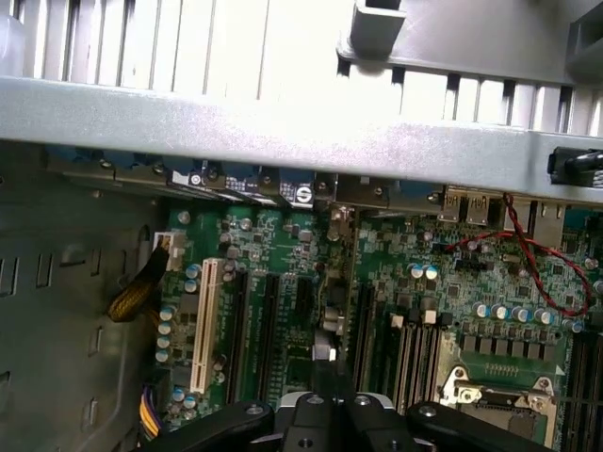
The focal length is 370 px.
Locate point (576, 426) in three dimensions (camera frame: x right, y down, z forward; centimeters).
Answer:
(18.1, 12.9, 24.2)

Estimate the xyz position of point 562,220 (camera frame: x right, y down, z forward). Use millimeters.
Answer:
(152, -6, 213)

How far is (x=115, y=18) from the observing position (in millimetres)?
269

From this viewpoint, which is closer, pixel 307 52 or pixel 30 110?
pixel 30 110

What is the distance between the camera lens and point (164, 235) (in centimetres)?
22.7

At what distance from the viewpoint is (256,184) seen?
0.460 feet

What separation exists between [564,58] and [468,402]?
24.5 centimetres

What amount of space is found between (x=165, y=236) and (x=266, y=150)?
6.00 inches

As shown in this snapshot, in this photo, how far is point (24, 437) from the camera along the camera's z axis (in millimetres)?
147

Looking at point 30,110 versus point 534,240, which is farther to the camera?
point 534,240

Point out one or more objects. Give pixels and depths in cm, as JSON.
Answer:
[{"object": "motherboard", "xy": [283, 282], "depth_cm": 24.8}]

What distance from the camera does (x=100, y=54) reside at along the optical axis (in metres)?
0.268

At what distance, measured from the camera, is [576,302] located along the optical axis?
0.242 metres

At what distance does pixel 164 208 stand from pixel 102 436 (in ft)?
0.456

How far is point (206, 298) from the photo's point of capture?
0.771 feet

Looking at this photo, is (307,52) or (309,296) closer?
(309,296)

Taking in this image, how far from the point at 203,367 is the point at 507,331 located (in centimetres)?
20.1

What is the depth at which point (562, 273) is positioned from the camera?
0.795 feet
